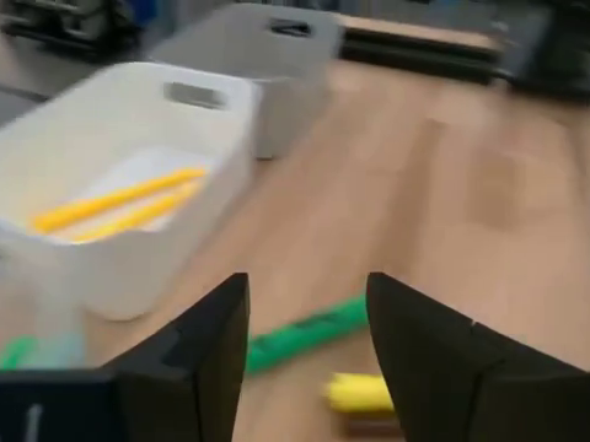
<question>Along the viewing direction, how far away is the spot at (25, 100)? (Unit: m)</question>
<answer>About 2.196 meters.</answer>
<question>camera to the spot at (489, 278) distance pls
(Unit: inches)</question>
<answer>About 11.0 inches.</answer>
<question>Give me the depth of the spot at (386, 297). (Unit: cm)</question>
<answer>About 9.0 centimeters.</answer>
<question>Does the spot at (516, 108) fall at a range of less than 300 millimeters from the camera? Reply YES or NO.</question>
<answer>NO.</answer>
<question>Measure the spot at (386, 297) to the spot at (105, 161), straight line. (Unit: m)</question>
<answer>About 0.319 meters.</answer>
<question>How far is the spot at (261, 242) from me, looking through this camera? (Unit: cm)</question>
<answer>About 29.7 centimeters.</answer>
